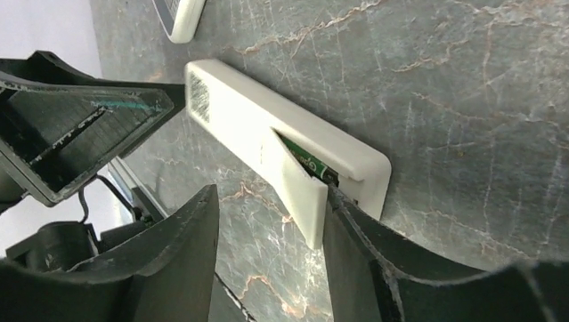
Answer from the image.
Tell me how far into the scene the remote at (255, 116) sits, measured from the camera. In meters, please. 0.183
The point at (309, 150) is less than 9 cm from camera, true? No
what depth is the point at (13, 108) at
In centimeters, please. 20.2
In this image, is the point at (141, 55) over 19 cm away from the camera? Yes
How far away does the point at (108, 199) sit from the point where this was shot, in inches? 25.3
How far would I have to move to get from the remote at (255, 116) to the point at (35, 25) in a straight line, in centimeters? 56.6
